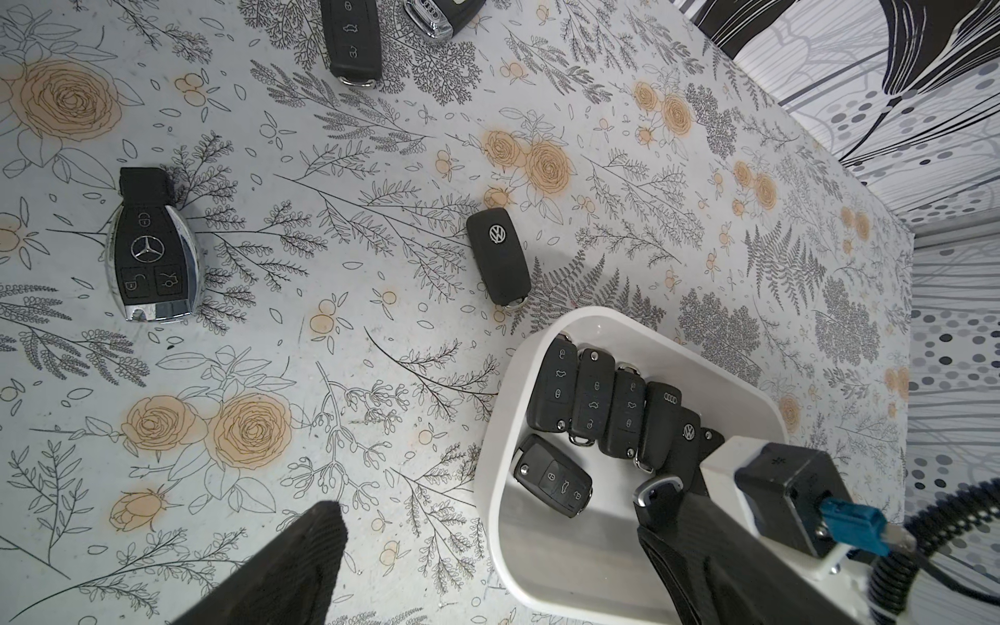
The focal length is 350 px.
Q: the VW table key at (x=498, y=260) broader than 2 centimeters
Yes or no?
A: Yes.
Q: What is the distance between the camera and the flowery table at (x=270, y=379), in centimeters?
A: About 20.4 centimeters.
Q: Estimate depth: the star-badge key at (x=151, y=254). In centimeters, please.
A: About 17.6 centimeters.
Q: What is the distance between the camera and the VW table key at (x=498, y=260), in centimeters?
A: About 25.0 centimeters.
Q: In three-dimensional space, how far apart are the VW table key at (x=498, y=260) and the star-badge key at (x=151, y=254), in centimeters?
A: About 18.8 centimeters.
